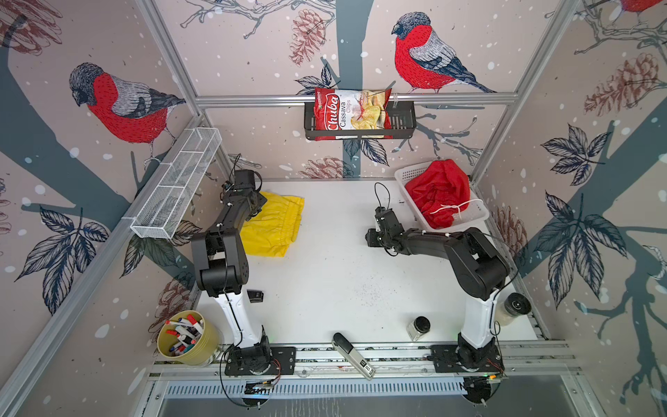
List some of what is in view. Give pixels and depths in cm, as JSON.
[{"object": "small black box", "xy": [256, 296], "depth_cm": 84.3}]
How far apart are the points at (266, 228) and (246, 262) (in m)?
0.449
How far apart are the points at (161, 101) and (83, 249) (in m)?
0.500
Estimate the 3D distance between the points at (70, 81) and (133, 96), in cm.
16.9
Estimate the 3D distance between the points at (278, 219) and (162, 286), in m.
0.440
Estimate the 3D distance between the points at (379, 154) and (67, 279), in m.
1.085
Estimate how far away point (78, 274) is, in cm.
54.2
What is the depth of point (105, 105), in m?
0.628
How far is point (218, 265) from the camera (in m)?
0.530
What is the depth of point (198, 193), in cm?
101.3
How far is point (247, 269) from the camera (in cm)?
57.9
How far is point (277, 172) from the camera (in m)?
1.264
